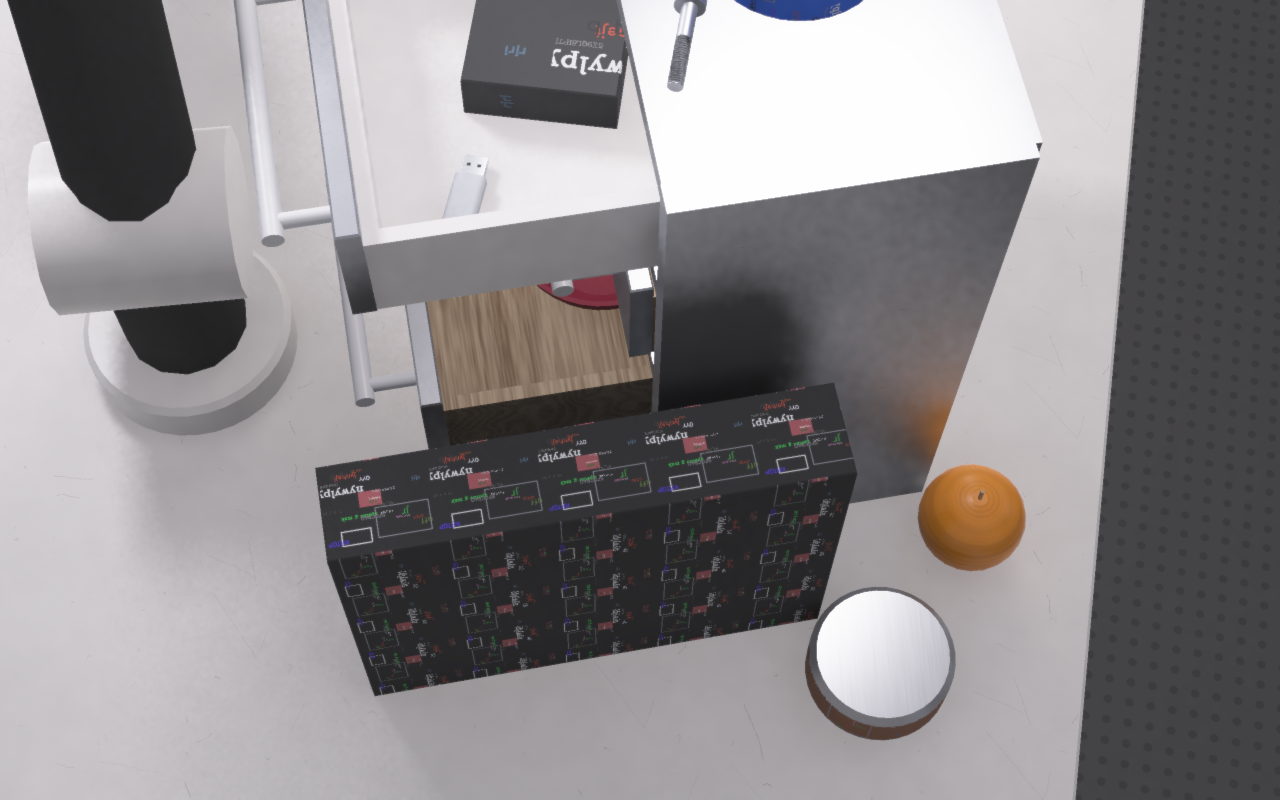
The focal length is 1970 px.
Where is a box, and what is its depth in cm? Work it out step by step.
Location: (588, 537)
Endpoints: (334, 583), (850, 497)
Apparent span = sqrt((850 - 334)**2 + (583 - 497)**2) = 523 px
Physical span ~ 26.7 cm
Depth = focal length * physical span / apparent span = 1970 * 26.7 / 523 = 100.6 cm
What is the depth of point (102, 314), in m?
1.229
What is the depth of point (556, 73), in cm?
97.2
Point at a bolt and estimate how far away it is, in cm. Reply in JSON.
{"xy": [683, 41], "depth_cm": 89.6}
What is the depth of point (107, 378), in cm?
121.0
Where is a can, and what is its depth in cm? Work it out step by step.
Location: (879, 663)
Endpoints: (856, 735), (904, 591)
Apparent span = sqrt((904 - 856)**2 + (735 - 591)**2) = 152 px
Physical span ~ 8.8 cm
Depth = focal length * physical span / apparent span = 1970 * 8.8 / 152 = 114.1 cm
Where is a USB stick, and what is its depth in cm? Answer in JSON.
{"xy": [467, 187], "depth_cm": 96.4}
